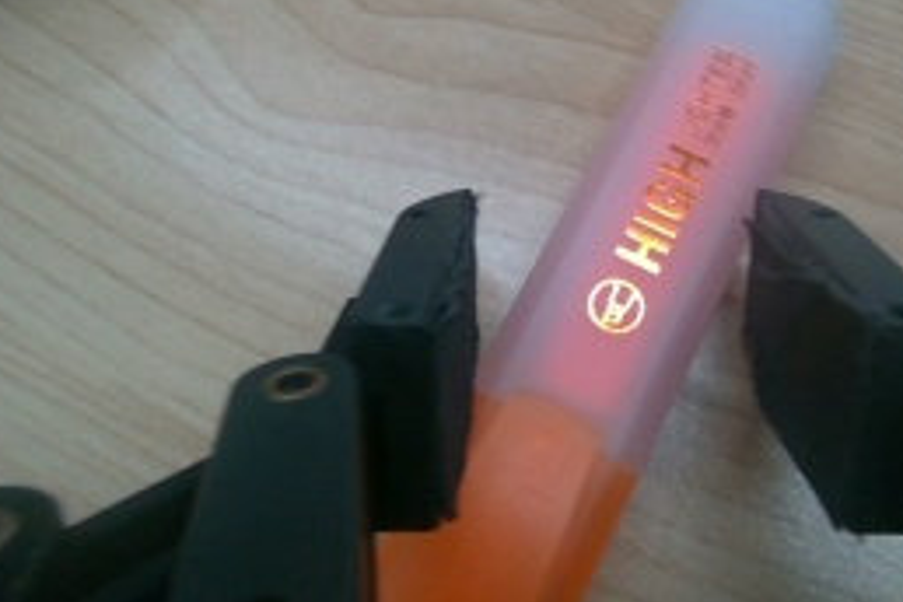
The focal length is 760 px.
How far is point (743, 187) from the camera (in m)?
0.10
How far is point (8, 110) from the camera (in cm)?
12.7
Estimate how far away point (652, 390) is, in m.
0.09
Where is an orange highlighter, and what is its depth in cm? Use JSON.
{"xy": [593, 344], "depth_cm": 8.5}
